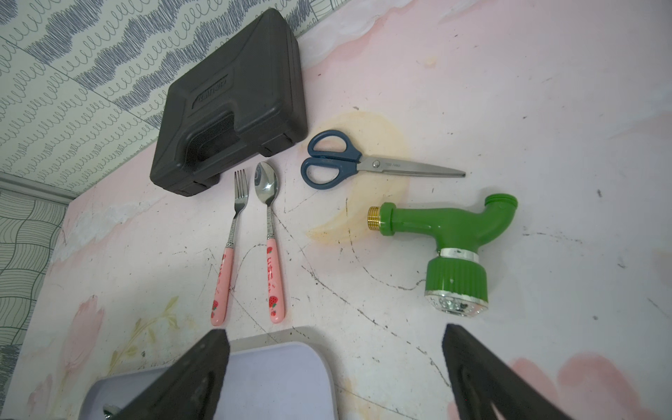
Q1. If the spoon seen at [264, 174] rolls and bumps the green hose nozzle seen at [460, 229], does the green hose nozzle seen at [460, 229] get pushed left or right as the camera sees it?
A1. right

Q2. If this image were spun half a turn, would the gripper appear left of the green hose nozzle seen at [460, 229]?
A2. no

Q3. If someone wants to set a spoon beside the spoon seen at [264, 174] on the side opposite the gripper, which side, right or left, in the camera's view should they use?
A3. left

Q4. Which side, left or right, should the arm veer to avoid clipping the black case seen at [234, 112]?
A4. right

